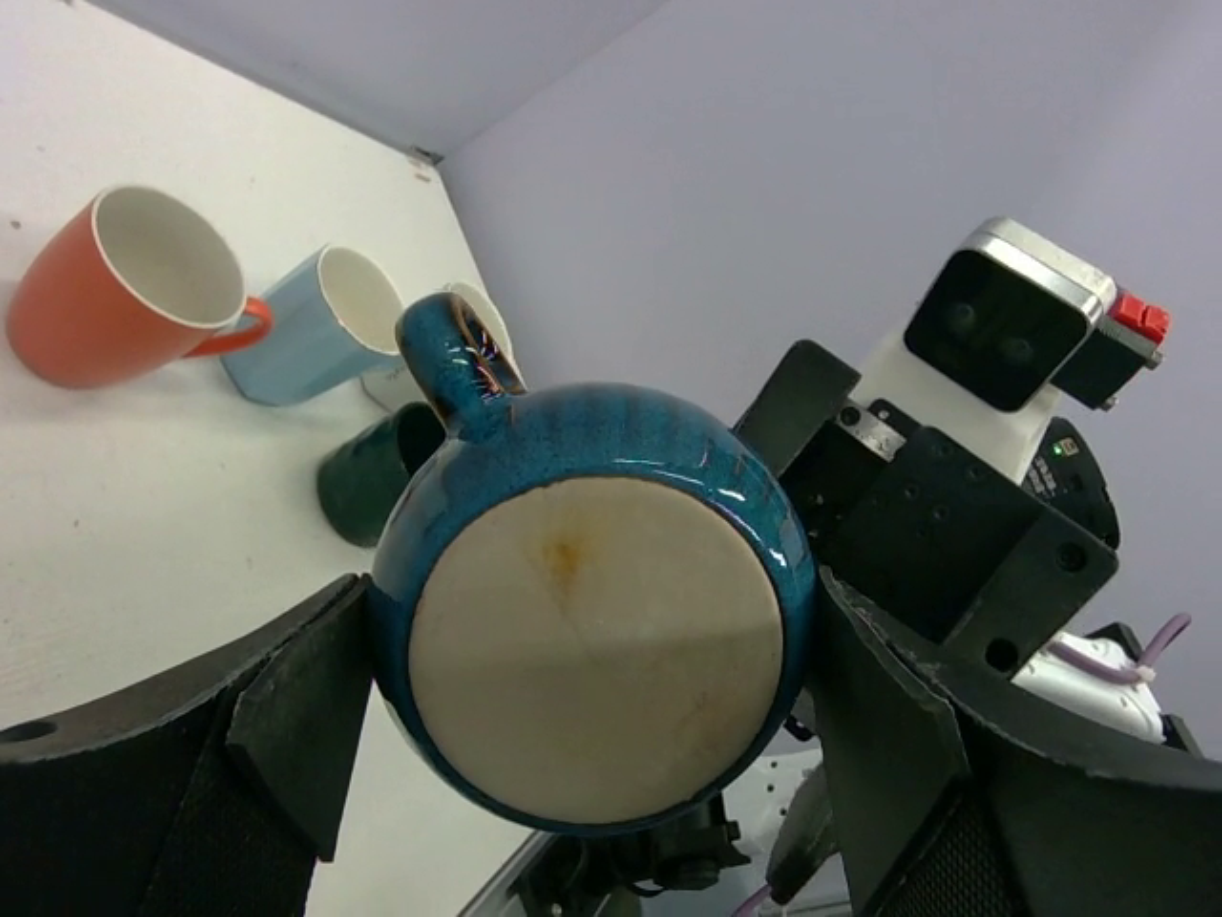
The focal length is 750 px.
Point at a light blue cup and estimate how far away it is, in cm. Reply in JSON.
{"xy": [337, 306], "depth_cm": 51.0}
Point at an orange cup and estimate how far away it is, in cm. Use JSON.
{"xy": [146, 249], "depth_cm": 40.0}
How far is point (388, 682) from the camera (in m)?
0.127
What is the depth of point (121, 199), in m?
0.372
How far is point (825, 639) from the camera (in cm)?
12.0
